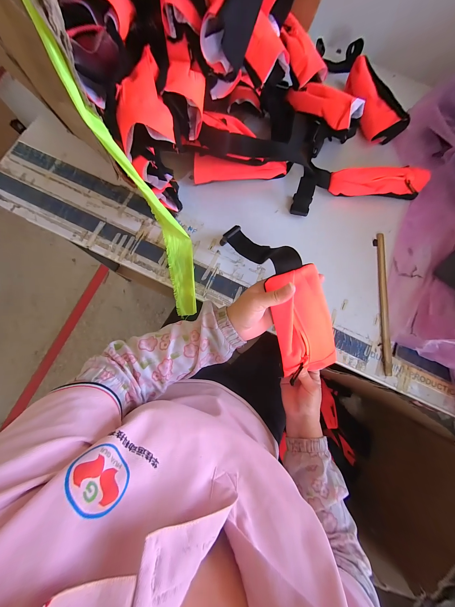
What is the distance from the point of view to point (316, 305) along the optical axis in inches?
11.87

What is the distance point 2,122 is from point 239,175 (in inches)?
63.85

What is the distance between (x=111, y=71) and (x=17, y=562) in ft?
1.819

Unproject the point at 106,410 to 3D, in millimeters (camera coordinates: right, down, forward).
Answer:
(-131, 117, 222)

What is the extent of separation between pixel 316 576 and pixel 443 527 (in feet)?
3.517

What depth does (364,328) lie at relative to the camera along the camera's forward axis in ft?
1.556

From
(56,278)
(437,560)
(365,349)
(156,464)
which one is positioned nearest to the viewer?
(156,464)

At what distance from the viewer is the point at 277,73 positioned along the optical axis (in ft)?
1.405

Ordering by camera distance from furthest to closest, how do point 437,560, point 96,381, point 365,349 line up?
point 437,560 > point 365,349 > point 96,381

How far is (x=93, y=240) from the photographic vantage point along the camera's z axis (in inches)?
18.89

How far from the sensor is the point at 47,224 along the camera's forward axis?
0.489 metres

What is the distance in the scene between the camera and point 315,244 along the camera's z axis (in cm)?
52.0

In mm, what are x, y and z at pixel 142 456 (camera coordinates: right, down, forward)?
(-78, 140, 187)

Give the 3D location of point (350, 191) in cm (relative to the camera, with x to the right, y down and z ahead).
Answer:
(30.2, -27.6, 50.2)

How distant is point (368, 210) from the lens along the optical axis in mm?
512

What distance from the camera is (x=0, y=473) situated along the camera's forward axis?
0.431ft

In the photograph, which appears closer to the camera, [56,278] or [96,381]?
[96,381]

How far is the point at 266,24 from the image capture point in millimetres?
368

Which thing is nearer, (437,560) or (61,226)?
(61,226)

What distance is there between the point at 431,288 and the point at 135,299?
48.78 inches

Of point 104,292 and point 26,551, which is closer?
point 26,551

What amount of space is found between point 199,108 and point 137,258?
310mm

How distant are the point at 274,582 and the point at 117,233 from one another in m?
0.579
